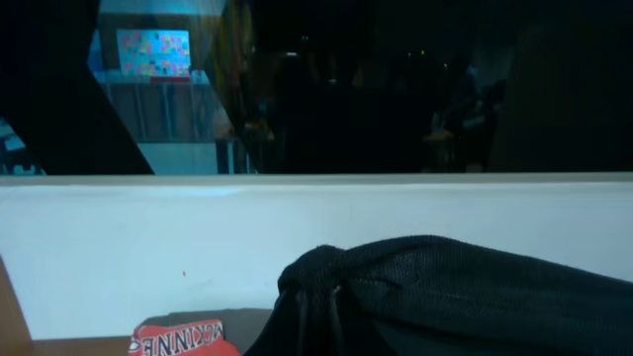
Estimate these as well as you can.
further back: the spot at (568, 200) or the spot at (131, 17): spot at (568, 200)
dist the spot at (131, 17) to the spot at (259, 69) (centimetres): 23.7
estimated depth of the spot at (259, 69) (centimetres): 61.4
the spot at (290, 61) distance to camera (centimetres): 61.4
